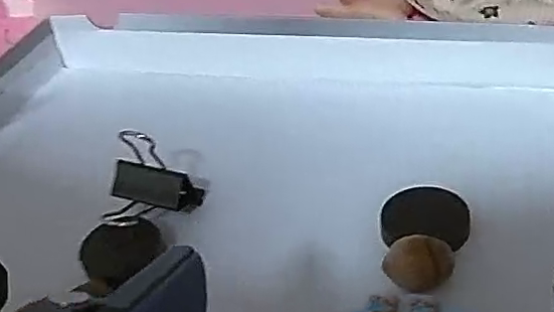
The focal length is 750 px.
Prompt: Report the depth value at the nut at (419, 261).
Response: 24.4 cm

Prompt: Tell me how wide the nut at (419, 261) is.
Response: 2.1 cm

